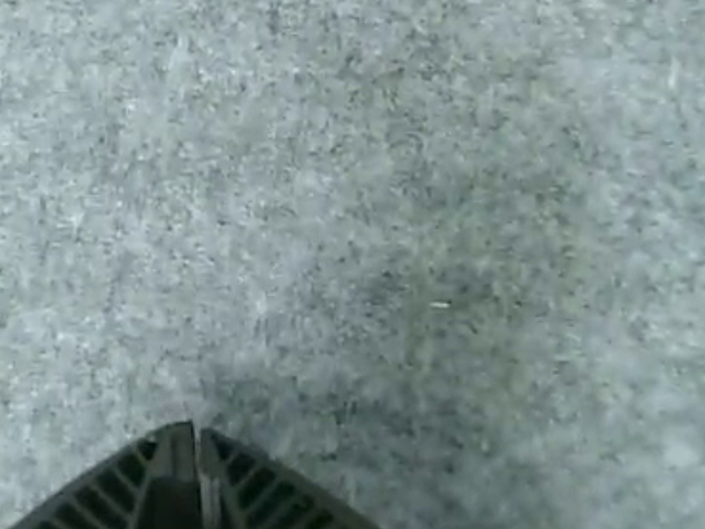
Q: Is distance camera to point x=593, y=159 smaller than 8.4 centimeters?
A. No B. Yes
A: A.
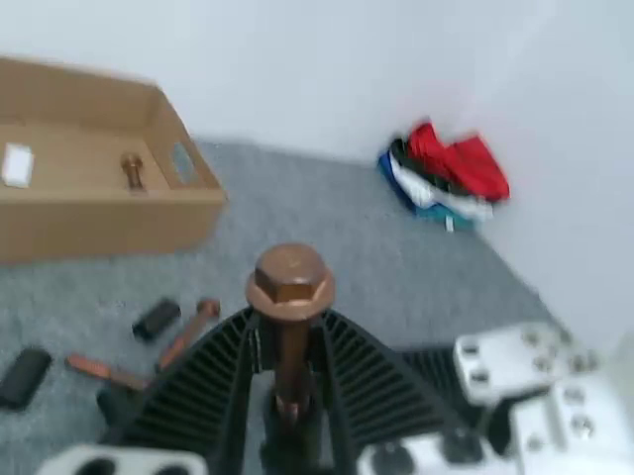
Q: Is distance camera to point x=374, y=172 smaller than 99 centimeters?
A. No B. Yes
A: B.
